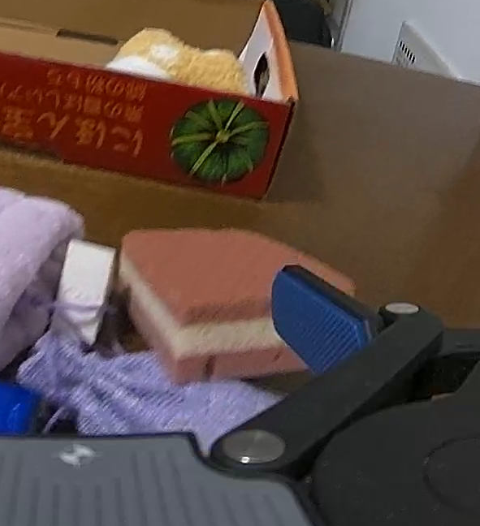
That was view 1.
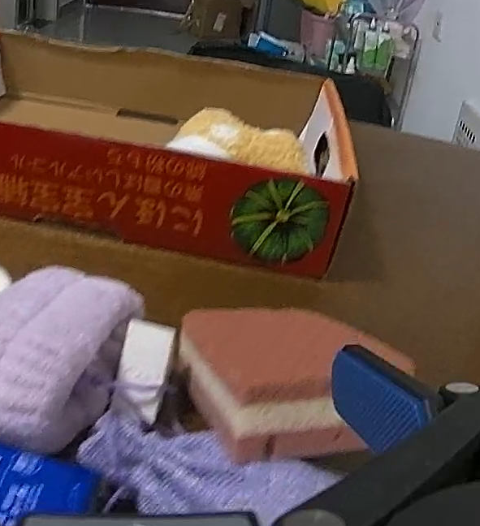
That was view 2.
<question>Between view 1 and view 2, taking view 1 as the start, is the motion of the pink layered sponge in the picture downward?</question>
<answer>yes</answer>
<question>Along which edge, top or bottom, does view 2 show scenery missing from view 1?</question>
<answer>top</answer>
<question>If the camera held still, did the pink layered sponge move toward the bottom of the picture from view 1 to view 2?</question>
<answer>yes</answer>
